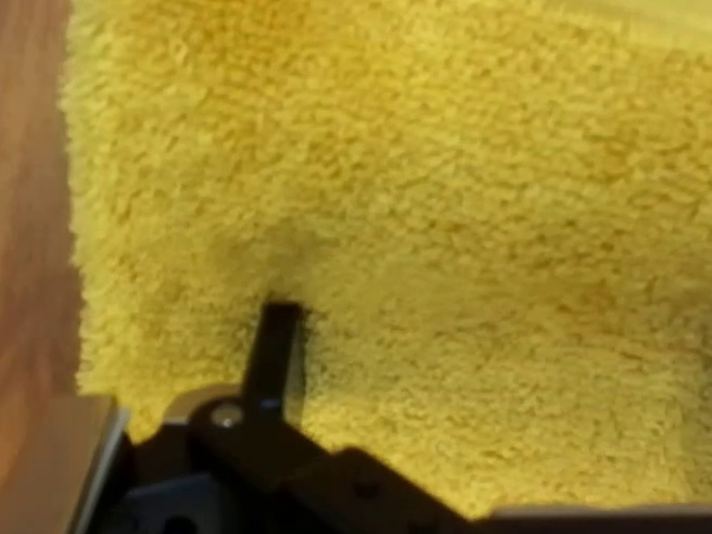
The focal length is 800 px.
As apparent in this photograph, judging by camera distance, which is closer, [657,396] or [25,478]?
[25,478]

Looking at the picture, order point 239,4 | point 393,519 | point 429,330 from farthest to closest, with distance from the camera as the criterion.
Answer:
point 429,330 → point 239,4 → point 393,519

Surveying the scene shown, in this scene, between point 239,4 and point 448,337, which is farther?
point 448,337

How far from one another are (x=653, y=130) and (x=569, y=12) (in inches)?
1.04

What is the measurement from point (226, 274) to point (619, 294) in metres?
0.079

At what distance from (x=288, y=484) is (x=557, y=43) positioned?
9.1 centimetres

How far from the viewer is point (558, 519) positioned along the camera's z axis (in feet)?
0.314

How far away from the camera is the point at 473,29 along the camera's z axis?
0.141 metres

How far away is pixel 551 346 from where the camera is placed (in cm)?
16.4

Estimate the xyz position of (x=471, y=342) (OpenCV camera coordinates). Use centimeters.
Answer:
(2.4, 1.6, 16.5)

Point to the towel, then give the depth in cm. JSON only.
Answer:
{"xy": [501, 124], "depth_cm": 14.4}

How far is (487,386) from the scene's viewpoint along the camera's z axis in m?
0.169

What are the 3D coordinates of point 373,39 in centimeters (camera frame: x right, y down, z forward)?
(0.3, -4.1, 14.4)

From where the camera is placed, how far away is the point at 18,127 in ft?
0.539

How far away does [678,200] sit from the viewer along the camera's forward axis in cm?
14.6

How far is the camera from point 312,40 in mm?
145

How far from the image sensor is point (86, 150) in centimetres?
15.7
